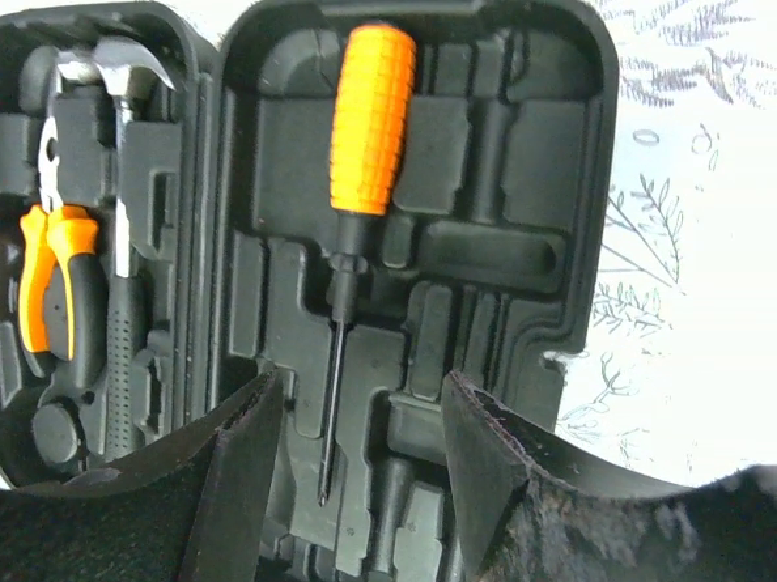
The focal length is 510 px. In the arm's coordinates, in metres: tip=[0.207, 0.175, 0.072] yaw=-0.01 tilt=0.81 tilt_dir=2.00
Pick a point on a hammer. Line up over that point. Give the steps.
Hammer: pixel (130, 68)
Going straight down, the gripper lands at: (410, 353)
Gap right in the image ≈ -0.128 m
Gap up in the image ≈ 0.116 m
Image right, in the arm's axes = (cos(yaw), sin(yaw)) = (cos(-0.01), sin(-0.01)) = (1.000, -0.010)
Image up, in the arm's axes = (-sin(yaw), cos(yaw)) = (0.010, 1.000)
Move = gap right × image right + gap up × image up = -0.128 × (1.000, -0.010) + 0.116 × (0.010, 1.000) = (-0.127, 0.117) m
New position = tip + move = (0.207, 0.175) + (-0.127, 0.117) = (0.080, 0.292) m
Length of the move = √((-0.127)² + 0.117²) = 0.173 m
Lined up before the move (within 0.02 m)? 0.173 ≥ 0.02, so no
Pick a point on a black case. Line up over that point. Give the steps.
Black case: pixel (479, 284)
Going straight down, the gripper lands at: (410, 353)
Gap right in the image ≈ 0.023 m
Gap up in the image ≈ 0.025 m
Image right, in the arm's axes = (cos(yaw), sin(yaw)) = (cos(-0.01), sin(-0.01)) = (1.000, -0.010)
Image up, in the arm's axes = (-sin(yaw), cos(yaw)) = (0.010, 1.000)
Move = gap right × image right + gap up × image up = 0.023 × (1.000, -0.010) + 0.025 × (0.010, 1.000) = (0.023, 0.025) m
New position = tip + move = (0.207, 0.175) + (0.023, 0.025) = (0.230, 0.200) m
Length of the move = √(0.023² + 0.025²) = 0.034 m
Lined up before the move (within 0.02 m)? 0.034 ≥ 0.02, so no
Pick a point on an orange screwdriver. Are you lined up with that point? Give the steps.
Orange screwdriver: pixel (379, 59)
Going straight down, the gripper lands at: (410, 353)
Gap right in the image ≈ -0.010 m
Gap up in the image ≈ 0.102 m
Image right, in the arm's axes = (cos(yaw), sin(yaw)) = (cos(-0.01), sin(-0.01)) = (1.000, -0.010)
Image up, in the arm's axes = (-sin(yaw), cos(yaw)) = (0.010, 1.000)
Move = gap right × image right + gap up × image up = -0.010 × (1.000, -0.010) + 0.102 × (0.010, 1.000) = (-0.009, 0.102) m
New position = tip + move = (0.207, 0.175) + (-0.009, 0.102) = (0.198, 0.277) m
Length of the move = √((-0.009)² + 0.102²) = 0.102 m
Lined up (within 0.02 m)? 0.102 ≥ 0.02, so no
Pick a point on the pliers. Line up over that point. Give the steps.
Pliers: pixel (60, 232)
Going straight down, the gripper lands at: (410, 353)
Gap right in the image ≈ -0.177 m
Gap up in the image ≈ 0.046 m
Image right, in the arm's axes = (cos(yaw), sin(yaw)) = (cos(-0.01), sin(-0.01)) = (1.000, -0.010)
Image up, in the arm's axes = (-sin(yaw), cos(yaw)) = (0.010, 1.000)
Move = gap right × image right + gap up × image up = -0.177 × (1.000, -0.010) + 0.046 × (0.010, 1.000) = (-0.177, 0.048) m
New position = tip + move = (0.207, 0.175) + (-0.177, 0.048) = (0.030, 0.223) m
Length of the move = √((-0.177)² + 0.048²) = 0.183 m
Lined up before the move (within 0.02 m)? 0.183 ≥ 0.02, so no
